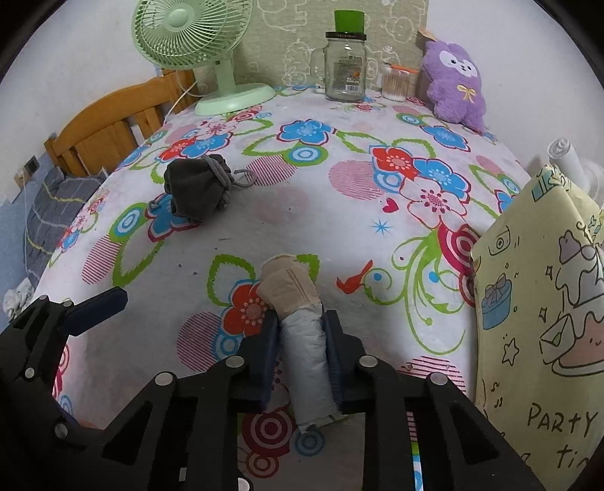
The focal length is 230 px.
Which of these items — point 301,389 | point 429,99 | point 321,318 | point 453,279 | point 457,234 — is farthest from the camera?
point 429,99

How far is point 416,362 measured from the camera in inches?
4.37

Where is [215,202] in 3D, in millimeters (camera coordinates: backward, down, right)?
(-176, -46, -68)

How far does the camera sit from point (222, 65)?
0.32m

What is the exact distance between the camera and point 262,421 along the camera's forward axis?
9.9 centimetres

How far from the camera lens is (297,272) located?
0.12m

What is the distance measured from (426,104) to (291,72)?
0.31m

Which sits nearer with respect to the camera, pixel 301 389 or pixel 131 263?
pixel 301 389

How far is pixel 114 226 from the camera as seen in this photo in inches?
7.63

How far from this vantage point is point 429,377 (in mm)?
66

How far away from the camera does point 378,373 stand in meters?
0.07

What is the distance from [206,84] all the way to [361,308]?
64.2cm

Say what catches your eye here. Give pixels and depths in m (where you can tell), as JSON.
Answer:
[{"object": "yellow bag", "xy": [536, 302]}, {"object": "rolled beige-and-grey sock", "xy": [298, 332], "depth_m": 0.105}]

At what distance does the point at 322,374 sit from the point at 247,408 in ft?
0.13

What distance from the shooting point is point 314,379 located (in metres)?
0.09

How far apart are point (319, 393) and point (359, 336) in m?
0.04

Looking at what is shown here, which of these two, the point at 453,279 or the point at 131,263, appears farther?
the point at 131,263

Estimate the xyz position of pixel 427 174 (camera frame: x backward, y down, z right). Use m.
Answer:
(-0.208, -0.089, 0.135)
